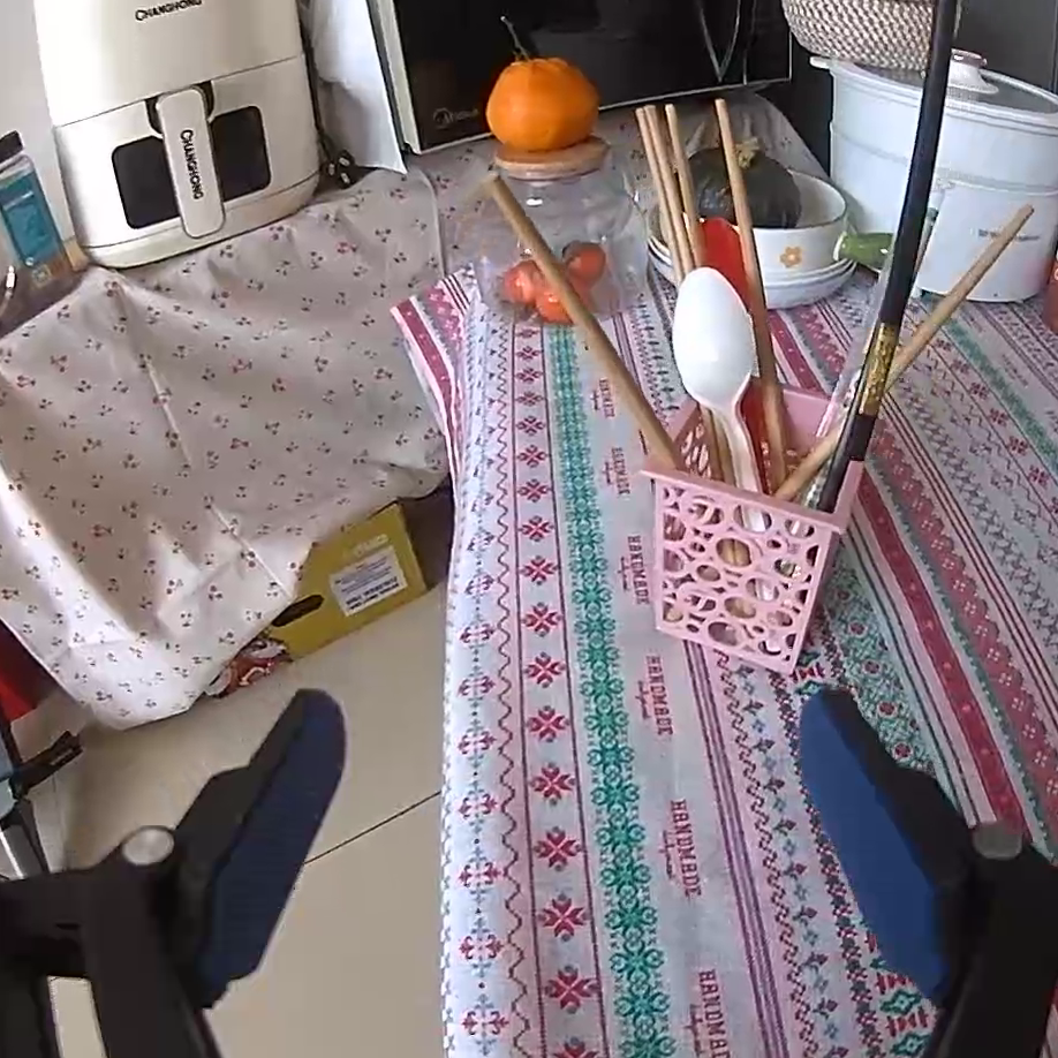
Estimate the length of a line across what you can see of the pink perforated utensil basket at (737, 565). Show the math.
True size ≈ 6.9 cm
Edge pixels: (656, 511), (828, 572)
Size in pixels = √((828 − 656)² + (572 − 511)²) = 182 px
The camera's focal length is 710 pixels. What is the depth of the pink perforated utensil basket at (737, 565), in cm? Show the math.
Distance = focal length × true size / size in pixels = 710 × 6.9 / 182 = 26.9 cm
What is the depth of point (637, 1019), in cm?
19.7
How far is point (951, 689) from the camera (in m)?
0.276
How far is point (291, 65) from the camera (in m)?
0.470
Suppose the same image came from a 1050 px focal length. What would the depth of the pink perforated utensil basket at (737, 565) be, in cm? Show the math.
Distance = focal length × true size / size in pixels = 1050 × 6.9 / 182 = 39.8 cm
